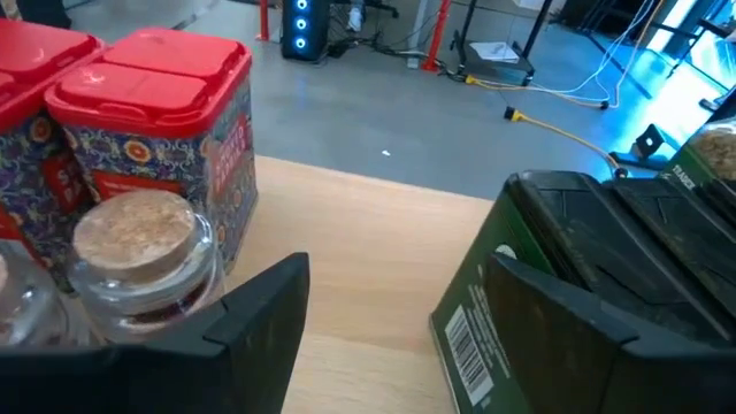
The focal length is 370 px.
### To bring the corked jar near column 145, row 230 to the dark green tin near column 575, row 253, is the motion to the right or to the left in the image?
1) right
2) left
1

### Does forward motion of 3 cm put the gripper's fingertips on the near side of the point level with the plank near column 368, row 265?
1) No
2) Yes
2

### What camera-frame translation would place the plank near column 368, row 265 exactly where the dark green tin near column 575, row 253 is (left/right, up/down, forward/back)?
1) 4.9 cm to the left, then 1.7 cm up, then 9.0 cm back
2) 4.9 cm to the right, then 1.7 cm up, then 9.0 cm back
2

